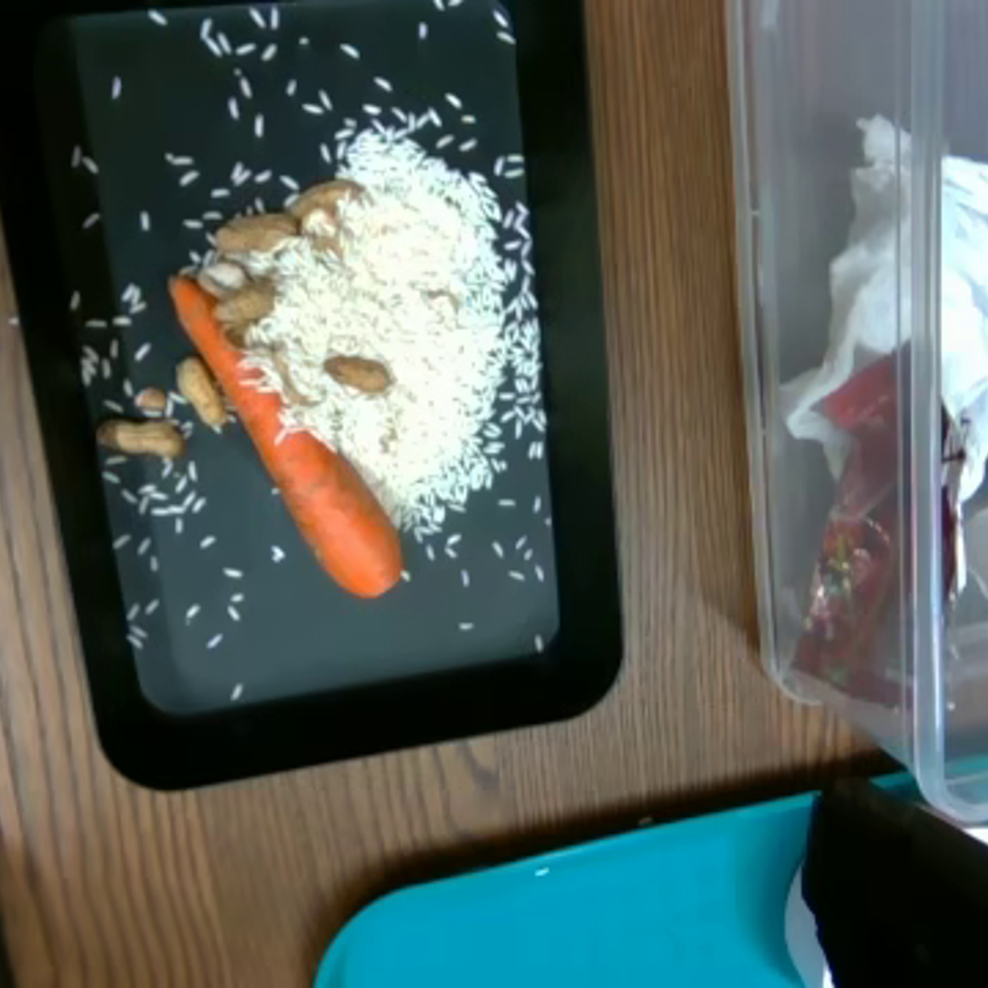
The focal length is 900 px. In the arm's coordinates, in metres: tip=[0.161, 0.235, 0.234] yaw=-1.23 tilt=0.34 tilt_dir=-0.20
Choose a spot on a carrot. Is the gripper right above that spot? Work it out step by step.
Carrot: at (344, 525)
Where the gripper would land: (266, 483)
Offset right in the picture ≈ 0.026 m
Offset up in the picture ≈ -0.011 m
Picture right, in the arm's axes = (cos(yaw), sin(yaw)) = (cos(-1.23), sin(-1.23)) = (0.334, -0.942)
Picture up, in the arm's axes = (-sin(yaw), cos(yaw)) = (0.942, 0.334)
Move = offset right × picture right + offset up × picture up = 0.026 × (0.334, -0.942) + (-0.011) × (0.942, 0.334) = (-0.002, -0.028) m
New position = tip + move = (0.161, 0.235) + (-0.002, -0.028) = (0.159, 0.207) m
Distance to move = √((-0.002)² + (-0.028)²) = 0.028 m
Lined up (within 0.02 m)? 0.028 ≥ 0.02, so no
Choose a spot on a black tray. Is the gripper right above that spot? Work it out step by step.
Black tray: at (484, 654)
Where the gripper would land: (266, 483)
Offset right in the picture ≈ 0.086 m
Offset up in the picture ≈ -0.070 m
Picture right, in the arm's axes = (cos(yaw), sin(yaw)) = (cos(-1.23), sin(-1.23)) = (0.334, -0.942)
Picture up, in the arm's axes = (-sin(yaw), cos(yaw)) = (0.942, 0.334)
Move = offset right × picture right + offset up × picture up = 0.086 × (0.334, -0.942) + (-0.070) × (0.942, 0.334) = (-0.037, -0.104) m
New position = tip + move = (0.161, 0.235) + (-0.037, -0.104) = (0.124, 0.131) m
Distance to move = √((-0.037)² + (-0.104)²) = 0.110 m
Lined up (within 0.02 m)? 0.110 ≥ 0.02, so no
